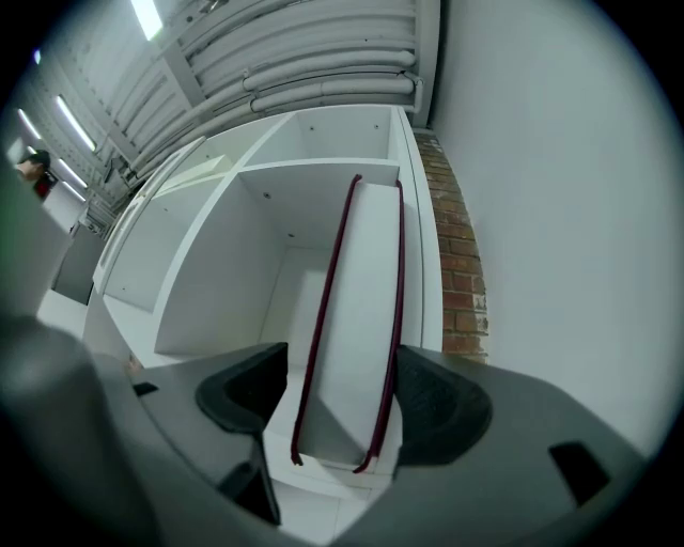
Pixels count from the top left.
**Hey, which is nearer the camera, the dark red book at x=358, y=311 or point x=408, y=127? Tell me briefly.**
Closer: the dark red book at x=358, y=311

**camera to point x=342, y=380 distance pls
Answer in inches. Roughly is fine. Tell me briefly.**
Approximately 3 inches.

**What is the Euclidean distance between point x=442, y=134 and the dark red book at x=358, y=311 in inches? Roughly is fine. Tell me briefly.**
Somewhere around 45 inches.

**Please verify whether the lens is less than 4 inches from point x=431, y=268. Return a boolean.**
False

**How far away from the viewer does point x=442, y=134 sit in inches? Roughly is fine. Answer in a sentence.**
It's about 26 inches away.

**Estimate how far point x=352, y=225 lies from point x=210, y=318 in the physical scene. Answer in inches. Roughly is fine. Tell me briefly.**
~10 inches

**What's the camera's distance to point x=210, y=318 in inches? Roughly is fine. Tell me briefly.**
Around 8 inches.

**Could you figure out which of point x=352, y=225 and point x=482, y=253 is farther away? Answer in a sentence.**
That's point x=482, y=253.

